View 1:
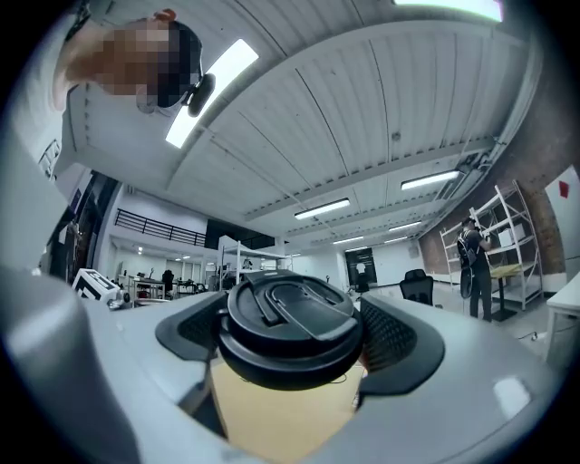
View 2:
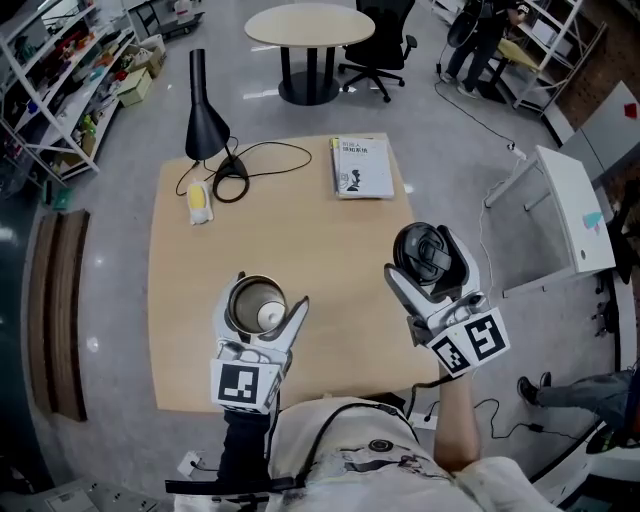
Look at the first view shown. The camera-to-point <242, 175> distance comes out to 2.04 m.
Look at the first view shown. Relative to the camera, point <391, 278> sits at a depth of 4.36 m.
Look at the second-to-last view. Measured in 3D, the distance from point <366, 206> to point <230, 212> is 3.32 m.
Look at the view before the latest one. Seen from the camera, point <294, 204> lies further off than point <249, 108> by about 1.50 m.
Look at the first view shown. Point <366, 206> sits 3.22 m from the camera.
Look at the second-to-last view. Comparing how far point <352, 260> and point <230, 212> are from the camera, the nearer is point <230, 212>.
